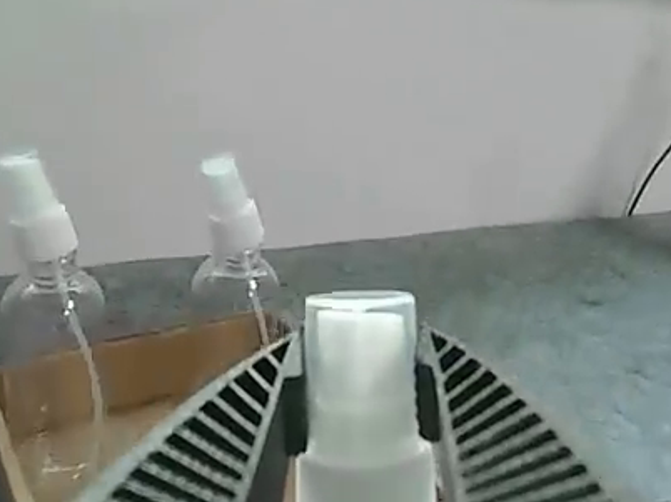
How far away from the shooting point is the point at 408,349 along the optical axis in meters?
0.128

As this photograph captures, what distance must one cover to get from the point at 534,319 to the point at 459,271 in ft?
0.242

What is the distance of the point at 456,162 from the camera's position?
0.605 m

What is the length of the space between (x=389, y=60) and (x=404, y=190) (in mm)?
109

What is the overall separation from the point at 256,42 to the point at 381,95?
0.346 feet

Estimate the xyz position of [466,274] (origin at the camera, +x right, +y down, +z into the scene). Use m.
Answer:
(0.097, 0.017, 0.554)

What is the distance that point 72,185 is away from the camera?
0.482 metres

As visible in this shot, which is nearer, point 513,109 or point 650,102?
point 513,109

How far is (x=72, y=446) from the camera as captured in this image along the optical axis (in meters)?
0.345

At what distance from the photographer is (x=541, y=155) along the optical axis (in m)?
0.642

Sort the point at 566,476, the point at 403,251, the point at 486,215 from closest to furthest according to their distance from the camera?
the point at 566,476, the point at 403,251, the point at 486,215

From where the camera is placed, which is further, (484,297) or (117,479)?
(484,297)

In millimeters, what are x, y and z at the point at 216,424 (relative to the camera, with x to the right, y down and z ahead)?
(-17, 25, 108)

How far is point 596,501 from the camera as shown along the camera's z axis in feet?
0.286

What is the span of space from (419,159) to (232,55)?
17.6 cm

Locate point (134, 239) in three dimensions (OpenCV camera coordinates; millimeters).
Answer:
(-137, -8, 517)

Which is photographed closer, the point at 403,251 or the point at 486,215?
the point at 403,251

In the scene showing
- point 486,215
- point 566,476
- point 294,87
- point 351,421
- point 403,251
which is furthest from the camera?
point 486,215

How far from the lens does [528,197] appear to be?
2.164ft

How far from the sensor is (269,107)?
1.681ft

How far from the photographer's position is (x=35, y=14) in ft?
1.395

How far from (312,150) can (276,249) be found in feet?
0.257

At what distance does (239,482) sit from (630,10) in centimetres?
60.8
